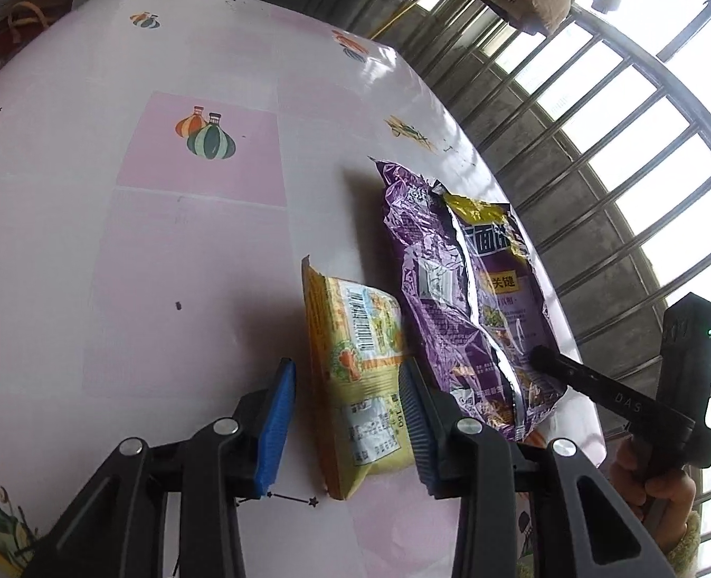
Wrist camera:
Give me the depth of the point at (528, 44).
84.2 cm
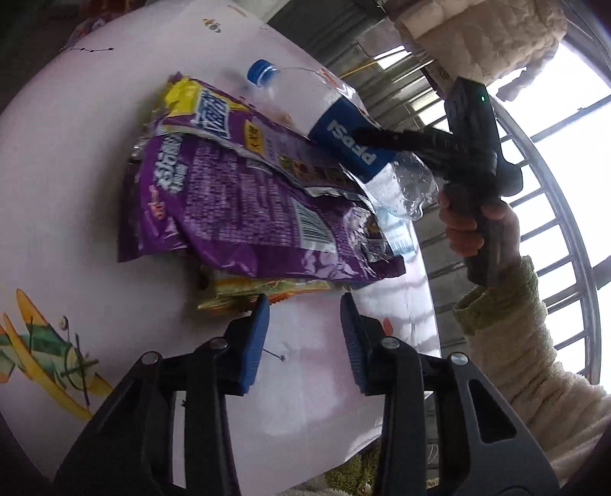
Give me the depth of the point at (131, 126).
10.0 cm
